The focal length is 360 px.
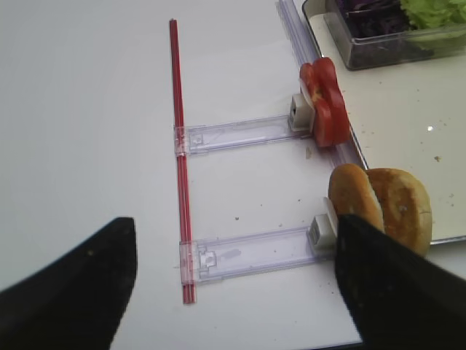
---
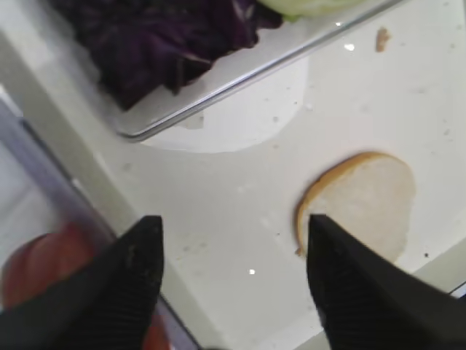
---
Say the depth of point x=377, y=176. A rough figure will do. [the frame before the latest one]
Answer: 30 centimeters
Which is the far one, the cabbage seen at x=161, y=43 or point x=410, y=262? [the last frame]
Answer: point x=410, y=262
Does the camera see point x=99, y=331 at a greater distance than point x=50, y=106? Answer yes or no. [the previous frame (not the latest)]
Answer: no
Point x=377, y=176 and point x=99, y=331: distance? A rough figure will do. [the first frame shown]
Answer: 26 centimeters
